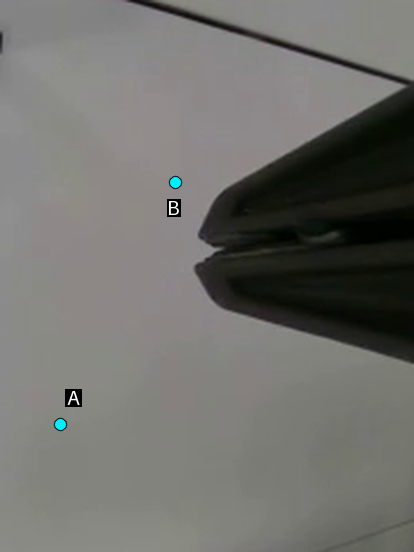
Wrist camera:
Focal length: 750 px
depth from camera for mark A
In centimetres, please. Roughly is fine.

approximately 42 centimetres

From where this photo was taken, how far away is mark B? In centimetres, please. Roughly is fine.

approximately 42 centimetres

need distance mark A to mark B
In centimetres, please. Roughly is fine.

approximately 15 centimetres

